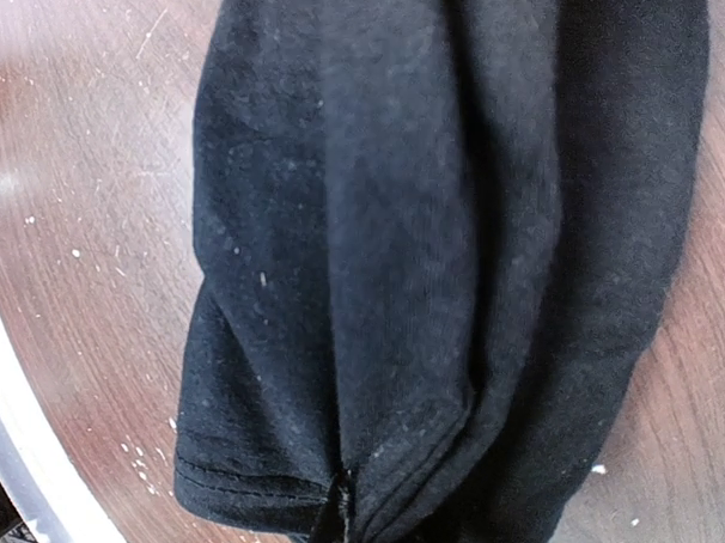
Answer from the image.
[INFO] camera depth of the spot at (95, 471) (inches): 7
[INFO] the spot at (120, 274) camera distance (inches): 5
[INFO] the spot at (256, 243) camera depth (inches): 3
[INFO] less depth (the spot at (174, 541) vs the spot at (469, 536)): spot at (469, 536)
